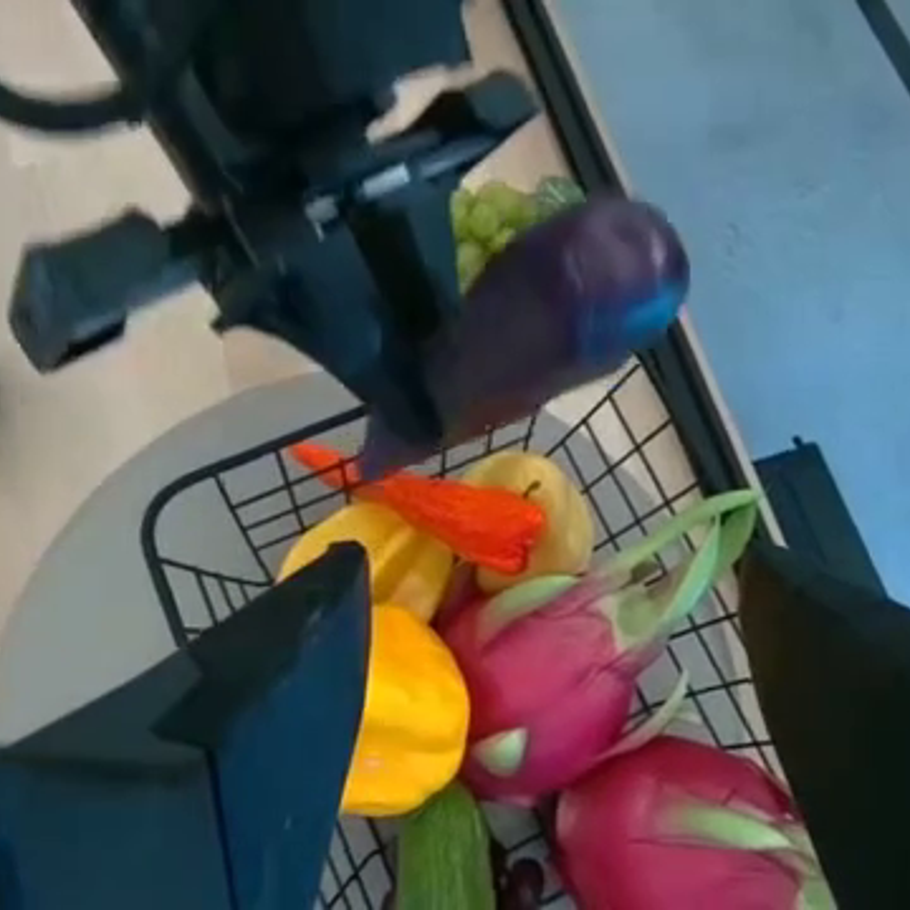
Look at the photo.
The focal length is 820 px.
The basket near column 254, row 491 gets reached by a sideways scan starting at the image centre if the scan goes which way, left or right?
Left.

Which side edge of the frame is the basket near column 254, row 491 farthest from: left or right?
Right.

